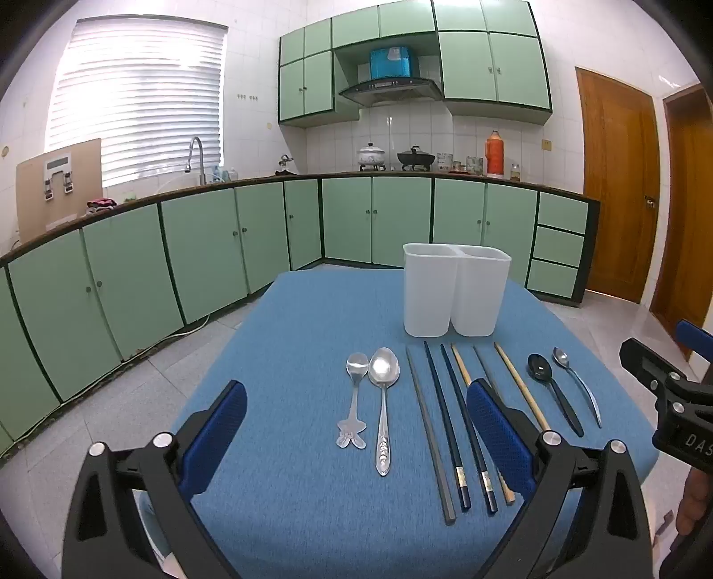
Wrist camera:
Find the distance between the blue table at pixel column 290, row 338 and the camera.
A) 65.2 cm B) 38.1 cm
B
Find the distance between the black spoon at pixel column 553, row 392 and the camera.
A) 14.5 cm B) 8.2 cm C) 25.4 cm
C
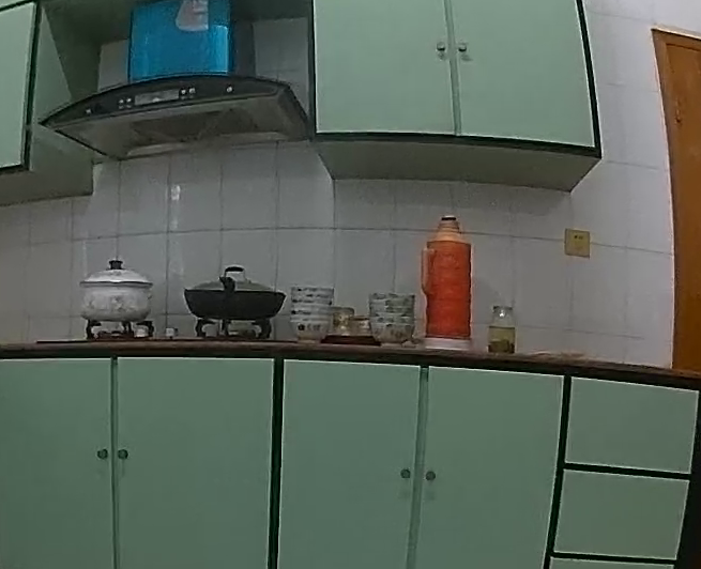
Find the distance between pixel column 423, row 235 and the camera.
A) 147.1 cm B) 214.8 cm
B
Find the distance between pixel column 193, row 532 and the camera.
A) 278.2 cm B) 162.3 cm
B
